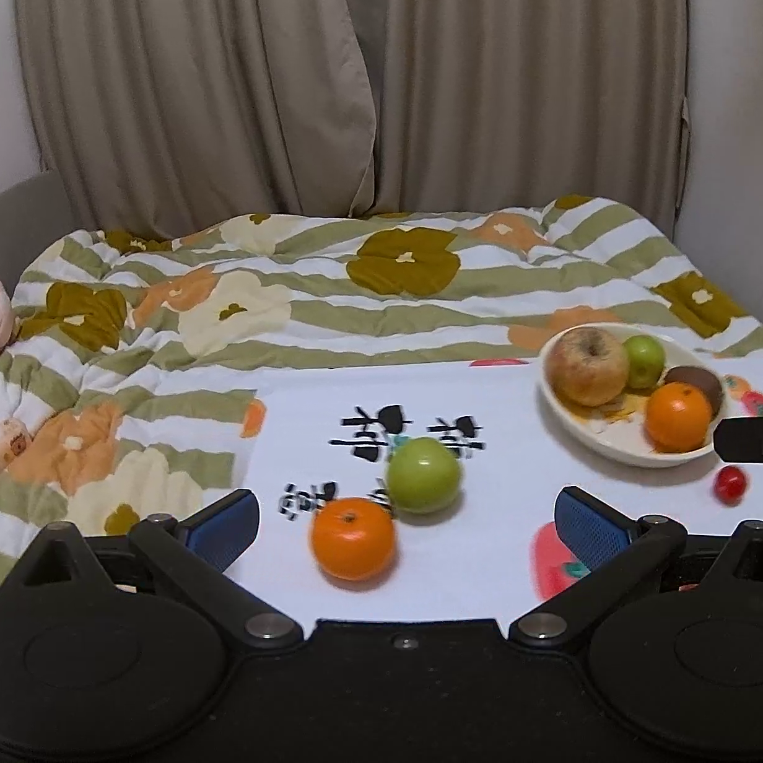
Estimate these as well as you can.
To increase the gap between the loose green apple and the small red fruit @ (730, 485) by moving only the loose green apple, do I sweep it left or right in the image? left
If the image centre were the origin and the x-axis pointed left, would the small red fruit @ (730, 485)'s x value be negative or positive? negative
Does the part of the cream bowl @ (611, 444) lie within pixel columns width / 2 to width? yes
